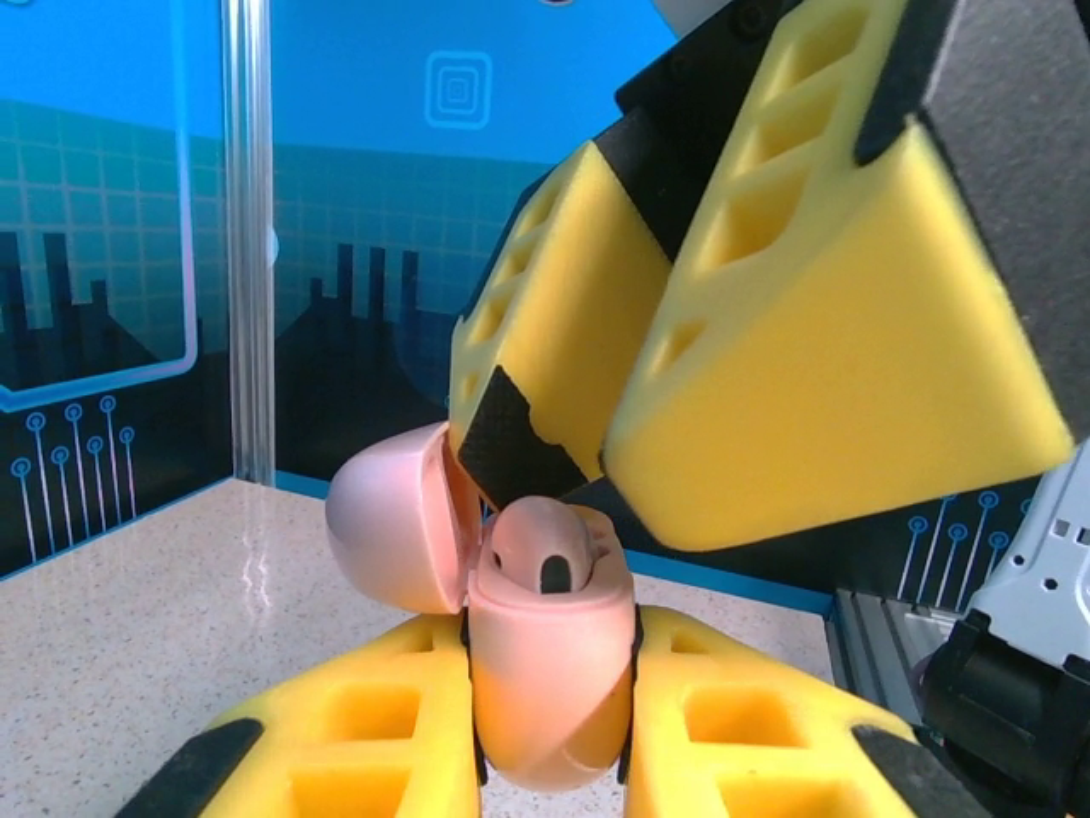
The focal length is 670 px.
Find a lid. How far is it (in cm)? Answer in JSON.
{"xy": [395, 537], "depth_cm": 7.5}
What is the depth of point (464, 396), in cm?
10.1
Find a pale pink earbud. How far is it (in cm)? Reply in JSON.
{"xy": [549, 549], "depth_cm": 7.6}
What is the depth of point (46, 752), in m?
0.408
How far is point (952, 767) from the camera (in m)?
0.391
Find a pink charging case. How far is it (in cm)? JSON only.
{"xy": [542, 665], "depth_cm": 7.1}
